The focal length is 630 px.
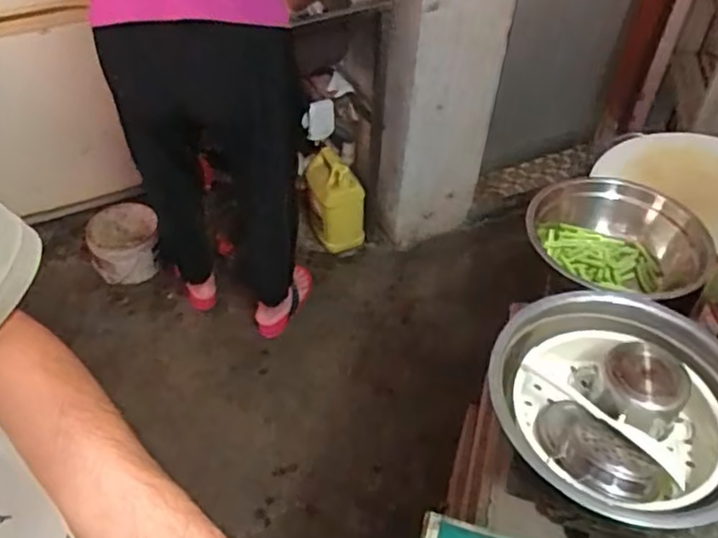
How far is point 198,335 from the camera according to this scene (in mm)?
1831

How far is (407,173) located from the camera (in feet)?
6.312

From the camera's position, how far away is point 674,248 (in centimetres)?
84.1

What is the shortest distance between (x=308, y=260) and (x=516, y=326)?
1404mm

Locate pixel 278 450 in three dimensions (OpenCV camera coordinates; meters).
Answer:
(-0.201, 0.456, 1.565)

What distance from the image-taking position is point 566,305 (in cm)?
73.3

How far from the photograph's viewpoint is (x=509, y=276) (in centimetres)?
185.8

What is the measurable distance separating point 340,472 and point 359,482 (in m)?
0.054

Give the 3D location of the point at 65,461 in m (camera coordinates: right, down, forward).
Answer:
(-0.184, 0.121, 0.388)

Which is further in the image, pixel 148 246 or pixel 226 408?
pixel 148 246

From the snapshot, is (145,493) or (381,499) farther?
(381,499)

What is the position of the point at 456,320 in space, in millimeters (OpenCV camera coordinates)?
(281, 150, 1820)

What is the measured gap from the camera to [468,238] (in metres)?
2.057

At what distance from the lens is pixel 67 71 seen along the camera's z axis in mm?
1760

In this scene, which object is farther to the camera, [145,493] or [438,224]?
[438,224]

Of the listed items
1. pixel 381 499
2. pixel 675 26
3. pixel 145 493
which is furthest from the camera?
pixel 675 26

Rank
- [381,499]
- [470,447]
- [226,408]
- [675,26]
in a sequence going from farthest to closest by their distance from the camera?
1. [675,26]
2. [226,408]
3. [381,499]
4. [470,447]

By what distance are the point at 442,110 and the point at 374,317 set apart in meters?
0.633

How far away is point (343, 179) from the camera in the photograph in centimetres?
185.7

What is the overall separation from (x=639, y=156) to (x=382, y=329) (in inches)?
34.05

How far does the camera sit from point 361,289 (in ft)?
6.386

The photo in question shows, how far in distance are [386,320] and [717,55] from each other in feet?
3.886

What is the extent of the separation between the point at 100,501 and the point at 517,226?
5.772 feet
